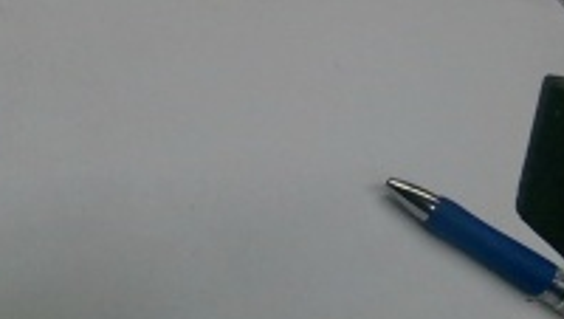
Input: How far away does the spot at column 444, row 1 sit from the point where this was shot in millimetres? A rough figure will do. Return JSON.
Output: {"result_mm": 297}
Input: How far is the spot at column 444, row 1 located from the spot at column 393, row 114 in millimetres? A rough figure will do. Return JSON.
Output: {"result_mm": 85}
Input: Which object lies further away from the lens, the spot at column 40, row 111 or the spot at column 331, row 105? Return JSON.
Output: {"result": "spot at column 331, row 105"}
Input: What depth does the camera see the spot at column 263, row 255 at in millimetres? A rough figure will do. Return JSON.
Output: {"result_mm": 192}
Input: Depth reading at the spot at column 311, row 88 in millimetres? A rough figure will do. Return JSON.
Output: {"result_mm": 238}
Input: which of the spot at column 393, row 114 and the spot at column 393, row 306 does the camera see from farther away
Return JSON.
Output: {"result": "spot at column 393, row 114"}
Input: Checking: how far is the spot at column 40, row 111 from the spot at column 263, row 255 in millimetres? A rough figure will do. Return JSON.
Output: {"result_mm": 87}
